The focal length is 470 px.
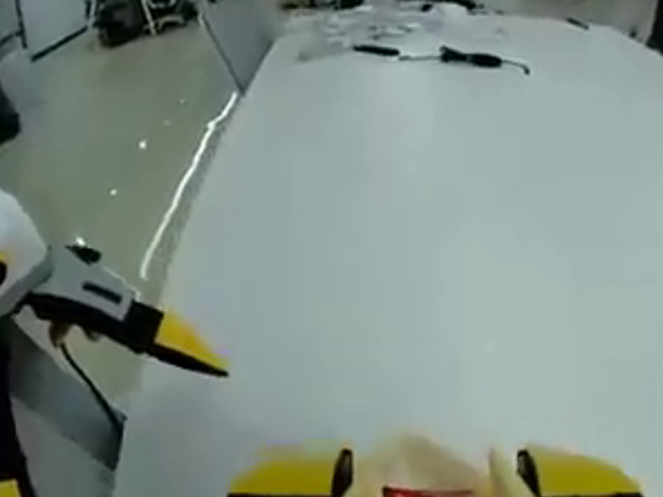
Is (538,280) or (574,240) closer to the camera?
(538,280)

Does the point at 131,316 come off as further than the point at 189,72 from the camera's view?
No

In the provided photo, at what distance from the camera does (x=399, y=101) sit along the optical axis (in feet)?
2.63

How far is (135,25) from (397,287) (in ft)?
18.66

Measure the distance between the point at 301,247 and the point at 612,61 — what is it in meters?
1.06

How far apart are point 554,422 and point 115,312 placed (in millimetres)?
313

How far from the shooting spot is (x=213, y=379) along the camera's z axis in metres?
0.38

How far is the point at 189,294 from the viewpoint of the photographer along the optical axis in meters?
0.46

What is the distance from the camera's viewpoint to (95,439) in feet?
1.11

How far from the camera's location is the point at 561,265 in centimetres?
44.4

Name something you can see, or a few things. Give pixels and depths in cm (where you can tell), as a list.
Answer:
- container (435, 455): 27.9 cm
- cable (471, 57)

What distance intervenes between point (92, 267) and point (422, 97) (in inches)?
27.01

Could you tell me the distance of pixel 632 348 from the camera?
348 millimetres

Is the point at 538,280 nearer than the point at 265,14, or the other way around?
the point at 538,280

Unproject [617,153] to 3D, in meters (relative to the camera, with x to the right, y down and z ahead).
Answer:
(0.435, -0.151, 0.623)

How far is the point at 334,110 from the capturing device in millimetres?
786

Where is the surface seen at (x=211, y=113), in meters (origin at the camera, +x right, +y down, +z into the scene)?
(-0.824, -0.881, 2.990)

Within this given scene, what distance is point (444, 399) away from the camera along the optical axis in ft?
1.12
